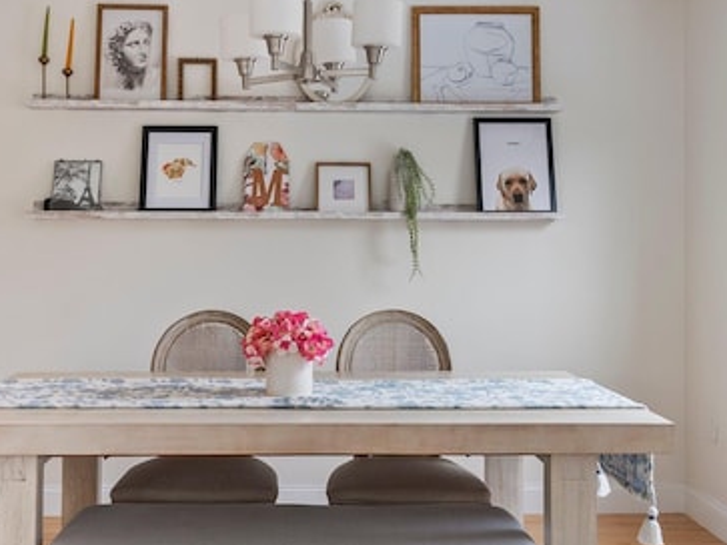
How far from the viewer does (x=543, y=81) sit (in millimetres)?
4317

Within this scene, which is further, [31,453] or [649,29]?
[649,29]

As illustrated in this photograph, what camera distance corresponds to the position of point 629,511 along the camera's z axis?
14.4 ft

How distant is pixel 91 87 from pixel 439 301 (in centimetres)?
192

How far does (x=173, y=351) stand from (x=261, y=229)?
1042 millimetres

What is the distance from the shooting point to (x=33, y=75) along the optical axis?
13.5 ft

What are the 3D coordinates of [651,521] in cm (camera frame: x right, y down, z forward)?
(75, 65, 244)

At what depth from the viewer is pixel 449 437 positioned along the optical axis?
236 centimetres

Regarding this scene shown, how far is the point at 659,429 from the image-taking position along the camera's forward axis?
2426 mm

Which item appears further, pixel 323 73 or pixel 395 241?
pixel 395 241

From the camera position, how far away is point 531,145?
427 cm

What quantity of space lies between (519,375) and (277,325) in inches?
39.5

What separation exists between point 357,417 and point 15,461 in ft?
2.94

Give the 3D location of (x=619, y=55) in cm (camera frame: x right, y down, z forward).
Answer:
(121, -103, 434)

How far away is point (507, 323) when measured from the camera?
14.2 feet

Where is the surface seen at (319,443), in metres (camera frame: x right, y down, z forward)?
(-0.11, 0.44, 2.32)

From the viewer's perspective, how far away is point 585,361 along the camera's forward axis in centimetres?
436

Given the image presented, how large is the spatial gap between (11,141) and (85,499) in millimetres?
1961

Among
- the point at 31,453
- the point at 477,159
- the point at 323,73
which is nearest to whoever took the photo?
the point at 31,453

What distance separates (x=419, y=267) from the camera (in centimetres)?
429

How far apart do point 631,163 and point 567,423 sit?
7.42ft

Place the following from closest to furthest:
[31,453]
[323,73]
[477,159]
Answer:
[31,453], [323,73], [477,159]

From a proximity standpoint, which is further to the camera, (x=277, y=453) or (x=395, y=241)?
(x=395, y=241)
